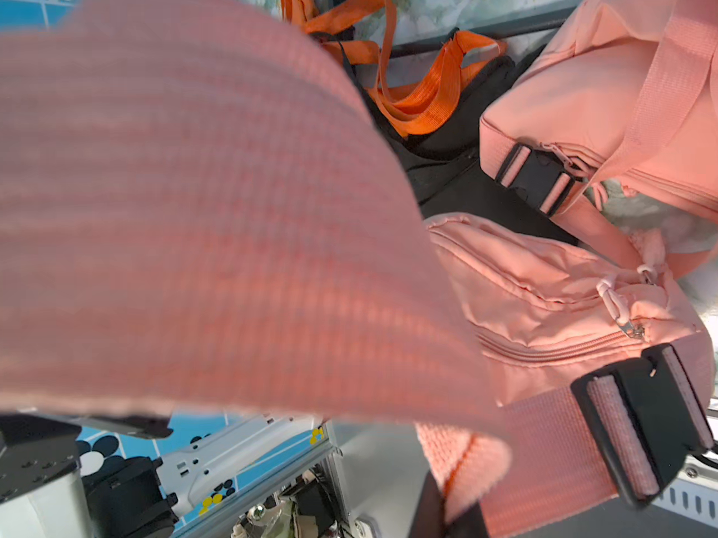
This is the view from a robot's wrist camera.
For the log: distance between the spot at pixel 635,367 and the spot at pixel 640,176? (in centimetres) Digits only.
22
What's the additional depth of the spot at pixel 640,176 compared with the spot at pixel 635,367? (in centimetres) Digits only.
14
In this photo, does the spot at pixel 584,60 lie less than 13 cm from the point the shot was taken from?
nope
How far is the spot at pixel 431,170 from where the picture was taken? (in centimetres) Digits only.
43
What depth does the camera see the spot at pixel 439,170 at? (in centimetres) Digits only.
42
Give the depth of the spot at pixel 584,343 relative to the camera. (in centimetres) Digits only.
24
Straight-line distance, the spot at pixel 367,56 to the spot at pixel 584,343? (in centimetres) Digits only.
43
